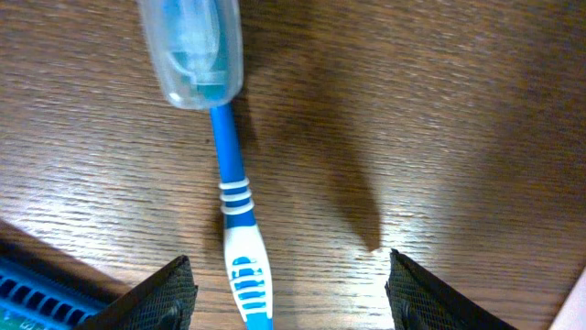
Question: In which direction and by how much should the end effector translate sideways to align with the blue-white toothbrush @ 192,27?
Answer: 2.0 centimeters to the left, roughly.

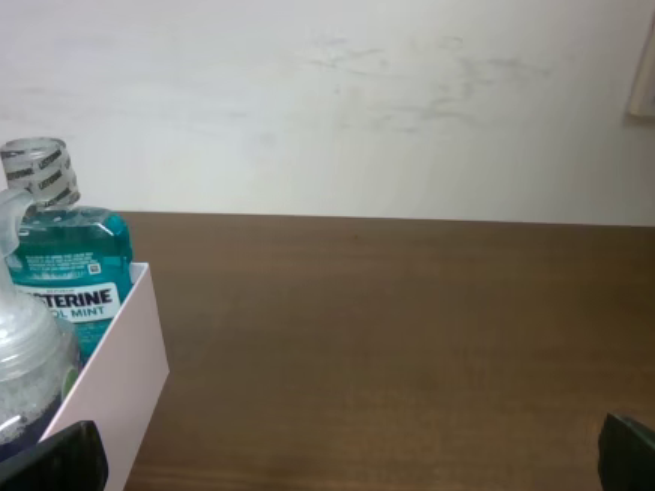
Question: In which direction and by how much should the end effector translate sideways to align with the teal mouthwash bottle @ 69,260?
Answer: 15.6 centimeters to the left, roughly.

